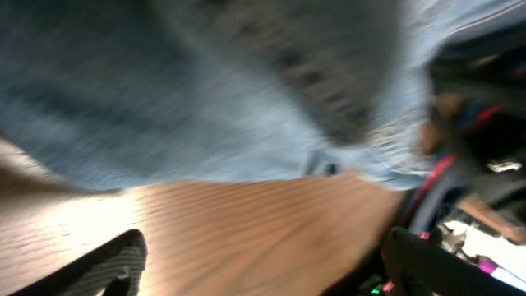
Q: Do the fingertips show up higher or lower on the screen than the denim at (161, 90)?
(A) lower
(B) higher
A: (A) lower
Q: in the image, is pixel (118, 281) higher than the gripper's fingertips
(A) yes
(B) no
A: (B) no
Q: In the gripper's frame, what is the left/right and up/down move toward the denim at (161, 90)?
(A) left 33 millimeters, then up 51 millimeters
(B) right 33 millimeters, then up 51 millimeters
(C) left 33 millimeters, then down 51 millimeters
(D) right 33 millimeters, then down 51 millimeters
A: (A) left 33 millimeters, then up 51 millimeters
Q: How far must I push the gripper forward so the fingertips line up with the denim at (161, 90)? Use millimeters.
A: 16 millimeters
